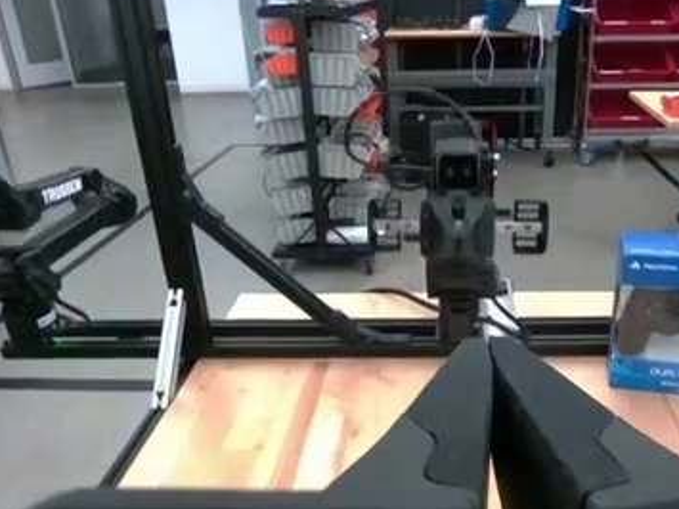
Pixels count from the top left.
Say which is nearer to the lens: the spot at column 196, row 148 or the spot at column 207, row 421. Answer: spot at column 207, row 421
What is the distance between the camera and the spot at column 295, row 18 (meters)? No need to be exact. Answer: 2.4
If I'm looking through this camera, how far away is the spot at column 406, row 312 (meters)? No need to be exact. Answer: 0.9
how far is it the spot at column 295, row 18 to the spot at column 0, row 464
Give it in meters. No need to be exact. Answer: 1.8
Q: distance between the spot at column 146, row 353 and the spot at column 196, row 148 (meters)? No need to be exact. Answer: 3.9
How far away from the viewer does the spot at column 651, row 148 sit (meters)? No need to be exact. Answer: 4.0
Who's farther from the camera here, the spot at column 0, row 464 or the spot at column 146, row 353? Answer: spot at column 0, row 464
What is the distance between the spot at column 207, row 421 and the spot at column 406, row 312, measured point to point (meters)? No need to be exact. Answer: 0.3
